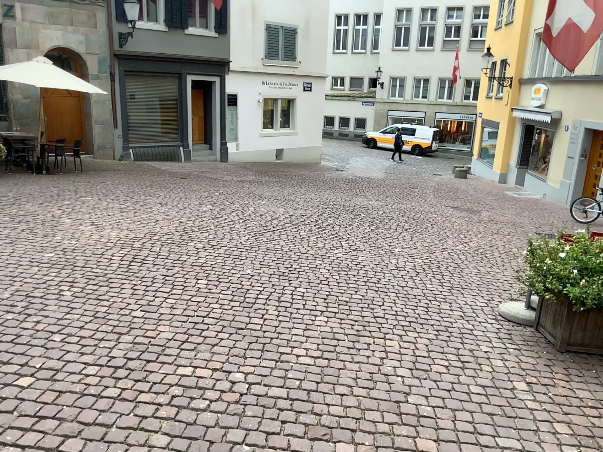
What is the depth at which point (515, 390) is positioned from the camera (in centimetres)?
309

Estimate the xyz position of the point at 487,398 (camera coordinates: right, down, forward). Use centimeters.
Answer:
(113, 102, 297)

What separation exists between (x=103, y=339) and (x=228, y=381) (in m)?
0.97

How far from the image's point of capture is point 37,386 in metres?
2.66

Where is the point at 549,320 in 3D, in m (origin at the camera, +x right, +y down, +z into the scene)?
(2.04, 0.76, 4.06)

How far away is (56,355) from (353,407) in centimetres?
178

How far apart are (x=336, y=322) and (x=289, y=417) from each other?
143cm

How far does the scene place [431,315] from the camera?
14.2 ft

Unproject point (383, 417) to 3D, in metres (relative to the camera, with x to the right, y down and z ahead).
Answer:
(0.46, 1.01, 2.67)

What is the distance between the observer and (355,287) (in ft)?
16.1

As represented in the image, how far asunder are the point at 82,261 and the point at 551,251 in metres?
4.23

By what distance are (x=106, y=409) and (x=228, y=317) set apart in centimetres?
143

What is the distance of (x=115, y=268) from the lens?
15.7 ft

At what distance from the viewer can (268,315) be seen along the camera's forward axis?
3967 mm

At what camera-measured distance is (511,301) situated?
4816 mm

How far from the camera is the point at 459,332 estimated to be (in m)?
4.00

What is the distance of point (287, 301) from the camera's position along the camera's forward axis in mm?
4332
